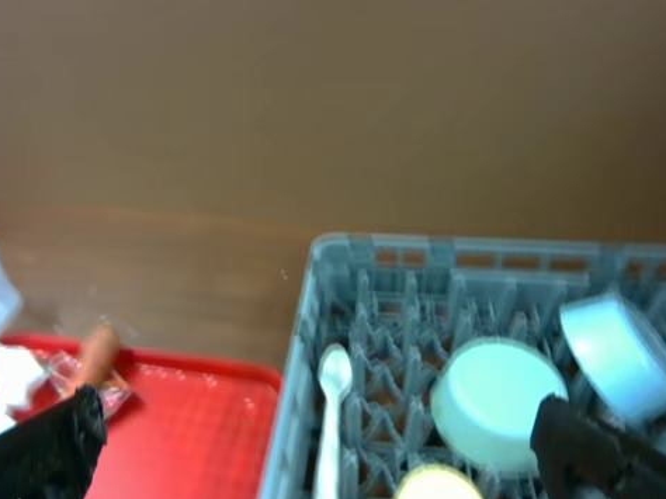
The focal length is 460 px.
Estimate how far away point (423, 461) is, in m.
0.42
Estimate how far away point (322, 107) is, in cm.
63.3
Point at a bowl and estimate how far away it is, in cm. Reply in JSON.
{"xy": [498, 380], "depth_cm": 39.2}
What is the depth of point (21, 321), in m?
0.61
